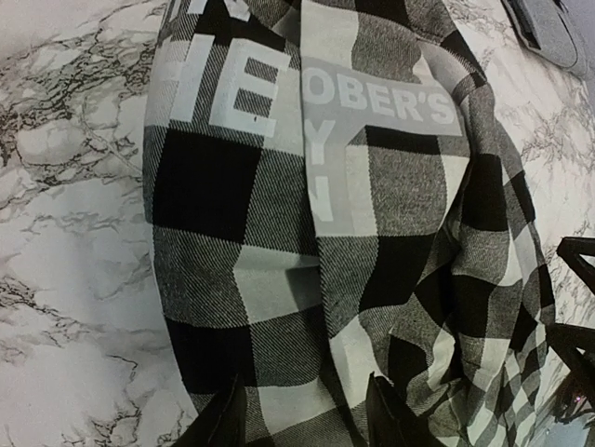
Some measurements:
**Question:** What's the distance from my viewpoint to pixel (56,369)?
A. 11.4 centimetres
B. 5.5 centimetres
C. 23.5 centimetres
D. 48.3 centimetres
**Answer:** A. 11.4 centimetres

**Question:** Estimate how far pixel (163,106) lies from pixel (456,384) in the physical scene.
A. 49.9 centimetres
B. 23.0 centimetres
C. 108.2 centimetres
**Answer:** B. 23.0 centimetres

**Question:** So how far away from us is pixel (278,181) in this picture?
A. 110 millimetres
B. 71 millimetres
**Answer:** A. 110 millimetres

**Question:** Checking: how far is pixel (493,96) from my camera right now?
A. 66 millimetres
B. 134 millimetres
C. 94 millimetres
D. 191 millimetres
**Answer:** B. 134 millimetres

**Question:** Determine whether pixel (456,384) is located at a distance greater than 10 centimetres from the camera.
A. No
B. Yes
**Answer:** B. Yes

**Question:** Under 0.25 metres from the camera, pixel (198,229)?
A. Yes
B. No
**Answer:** A. Yes

